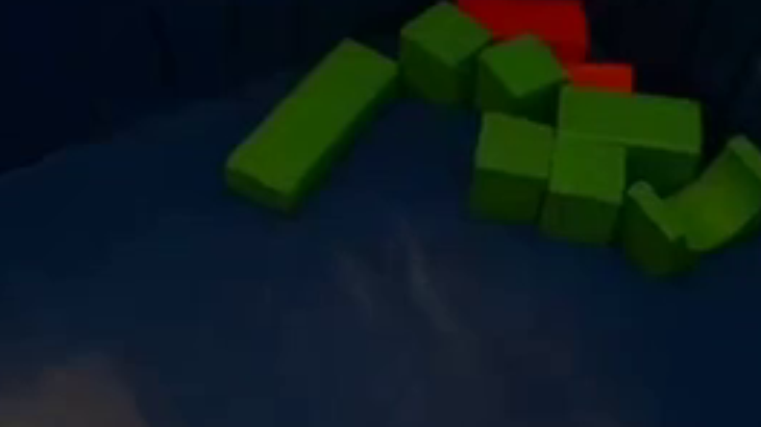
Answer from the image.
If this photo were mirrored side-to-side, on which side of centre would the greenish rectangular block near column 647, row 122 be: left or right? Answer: Left
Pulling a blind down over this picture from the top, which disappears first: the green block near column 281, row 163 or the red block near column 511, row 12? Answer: The red block
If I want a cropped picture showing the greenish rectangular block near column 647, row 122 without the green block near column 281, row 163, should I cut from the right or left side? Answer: Left
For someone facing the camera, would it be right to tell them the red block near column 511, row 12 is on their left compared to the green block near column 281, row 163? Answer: Yes
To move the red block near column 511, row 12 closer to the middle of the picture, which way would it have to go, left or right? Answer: Left
